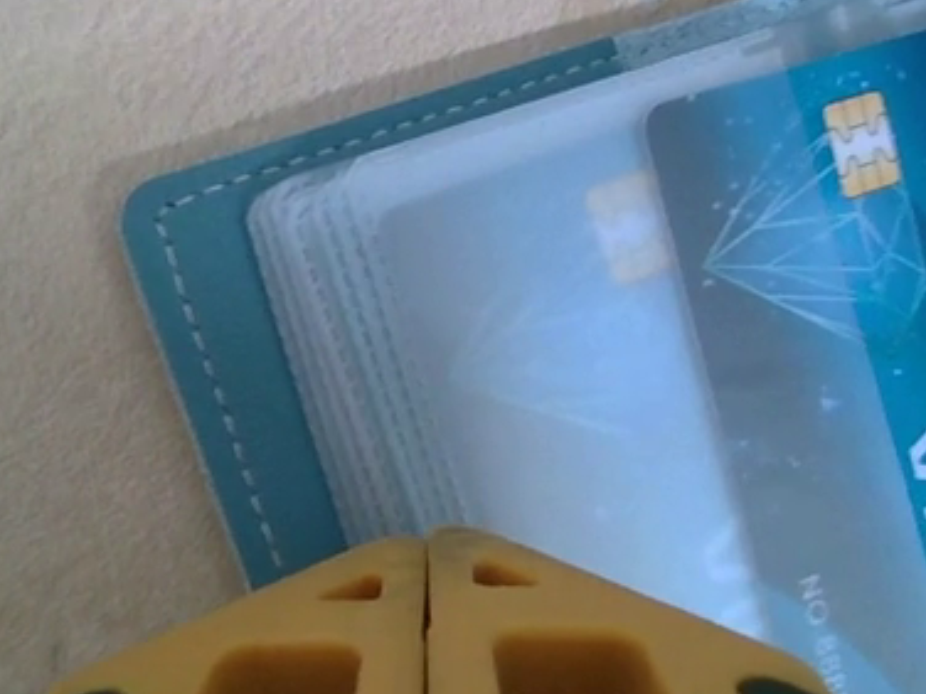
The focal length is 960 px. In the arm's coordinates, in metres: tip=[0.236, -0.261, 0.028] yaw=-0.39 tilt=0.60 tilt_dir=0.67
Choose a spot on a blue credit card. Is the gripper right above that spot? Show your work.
Blue credit card: pixel (868, 353)
Spot straight below the gripper: (384, 539)
Gap right in the picture ≈ 0.051 m
Gap up in the picture ≈ 0.021 m
Picture right, in the arm's axes = (cos(yaw), sin(yaw)) = (cos(-0.39), sin(-0.39)) = (0.925, -0.380)
Picture up, in the arm's axes = (-sin(yaw), cos(yaw)) = (0.380, 0.925)
Move = gap right · picture right + gap up · picture up = 0.051 · (0.925, -0.380) + 0.021 · (0.380, 0.925) = (0.055, 0.000) m
New position = tip + move = (0.236, -0.261) + (0.055, 0.000) = (0.291, -0.261) m
Distance to move = √(0.055² + 0.000²) = 0.055 m
Lined up (within 0.02 m)? 0.055 ≥ 0.02, so no
